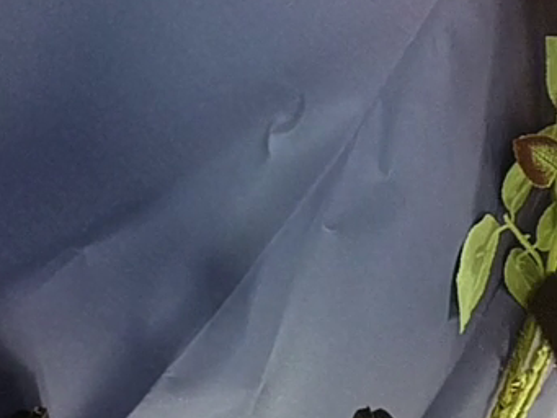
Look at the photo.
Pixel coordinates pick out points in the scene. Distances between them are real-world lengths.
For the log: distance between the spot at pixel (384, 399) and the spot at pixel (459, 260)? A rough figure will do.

5 cm

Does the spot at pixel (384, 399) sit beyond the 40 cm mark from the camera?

no

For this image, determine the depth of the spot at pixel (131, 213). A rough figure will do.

10 cm

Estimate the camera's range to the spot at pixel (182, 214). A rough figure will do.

11 cm

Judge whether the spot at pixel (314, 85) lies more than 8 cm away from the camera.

yes

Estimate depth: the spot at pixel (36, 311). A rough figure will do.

9 cm

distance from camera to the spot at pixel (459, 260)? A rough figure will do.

19 cm

